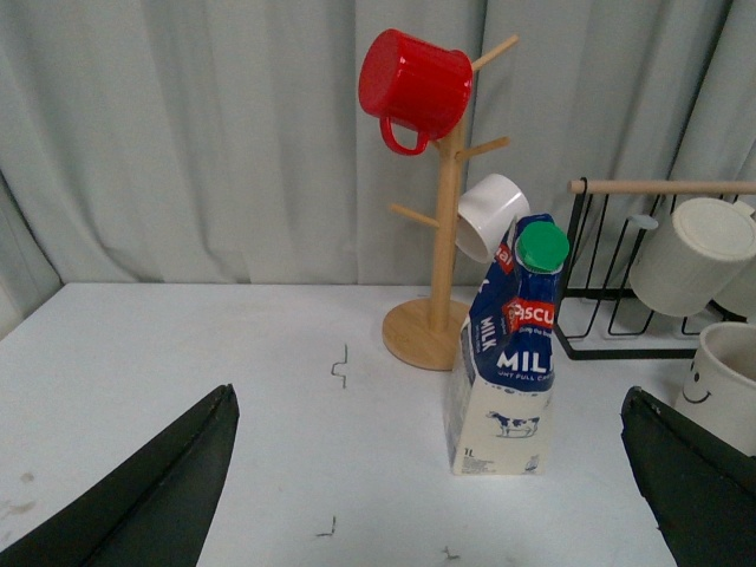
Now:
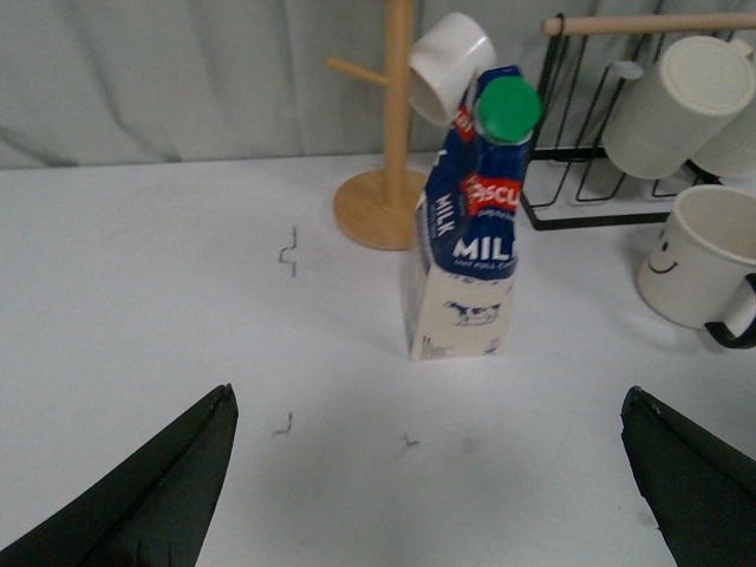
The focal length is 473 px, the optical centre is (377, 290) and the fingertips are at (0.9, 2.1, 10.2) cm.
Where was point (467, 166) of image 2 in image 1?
[508, 292]
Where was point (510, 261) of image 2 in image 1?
[548, 374]
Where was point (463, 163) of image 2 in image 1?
[504, 289]
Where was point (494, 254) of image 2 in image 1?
[533, 367]
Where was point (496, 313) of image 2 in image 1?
[536, 427]
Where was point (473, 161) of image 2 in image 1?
[513, 287]
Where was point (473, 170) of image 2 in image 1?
[513, 296]
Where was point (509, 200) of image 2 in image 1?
[546, 319]
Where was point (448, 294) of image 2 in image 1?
[490, 404]
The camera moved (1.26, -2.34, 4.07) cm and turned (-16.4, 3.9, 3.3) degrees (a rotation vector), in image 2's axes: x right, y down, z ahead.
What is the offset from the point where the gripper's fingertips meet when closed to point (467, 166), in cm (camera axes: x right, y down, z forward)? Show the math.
Match in image 1: (508, 292)
Lens distortion: small
With the camera's turn undone = (508, 292) rotated by (16.4, -3.9, -3.3) degrees = (474, 147)
Disparity in y = 147 - 166 = -19 px
Pixels from centre = 147 - 290 = -143 px
Depth = (focal length · move down - pixels from centre · move ahead) / disparity = (473 · (-2.34) - (-143) · 4.07) / (-19) = (-1106.82 - (-582.01)) / (-19) = -524.81 / (-19) = 27.6 cm
Right of the camera = (x - centre x) · depth / focal length = (467 - 377) · 27.6 / 473 = 5.3 cm
Down from the camera = (y - centre y) · depth / focal length = (166 - 290) · 27.6 / 473 = -7.2 cm
From the fingertips = (right, down, depth) - fingertips = (5.3, -7.2, 27.6) - (0.9, 2.1, 10.2) = (4.4, -9.3, 17.4) cm
Between the fingers? no
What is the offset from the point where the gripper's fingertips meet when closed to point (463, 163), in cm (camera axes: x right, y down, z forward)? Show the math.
Match in image 1: (504, 289)
Lens distortion: small
With the camera's turn undone = (504, 289) rotated by (16.4, -3.9, -3.3) degrees = (470, 144)
Disparity in y = 144 - 163 = -19 px
Pixels from centre = 144 - 290 = -146 px
Depth = (focal length · move down - pixels from centre · move ahead) / disparity = (473 · (-2.34) - (-146) · 4.07) / (-19) = (-1106.82 - (-594.22)) / (-19) = -512.6 / (-19) = 27.0 cm
Right of the camera = (x - centre x) · depth / focal length = (463 - 377) · 27.0 / 473 = 4.9 cm
Down from the camera = (y - centre y) · depth / focal length = (163 - 290) · 27.0 / 473 = -7.2 cm
From the fingertips = (right, down, depth) - fingertips = (4.9, -7.2, 27.0) - (0.9, 2.1, 10.2) = (4.0, -9.3, 16.8) cm
Between the fingers? no
